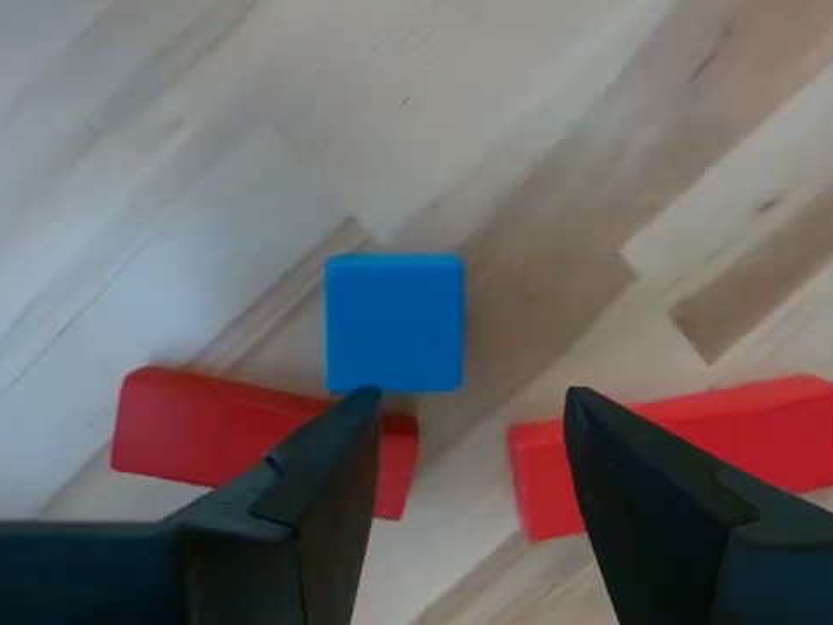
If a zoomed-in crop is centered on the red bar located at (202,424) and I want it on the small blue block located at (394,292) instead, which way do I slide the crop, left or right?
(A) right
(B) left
(A) right
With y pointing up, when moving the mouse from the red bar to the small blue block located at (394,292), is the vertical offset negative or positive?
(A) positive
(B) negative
(A) positive
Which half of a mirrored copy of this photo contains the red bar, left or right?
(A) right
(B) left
(A) right
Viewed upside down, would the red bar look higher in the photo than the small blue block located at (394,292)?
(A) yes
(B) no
(A) yes
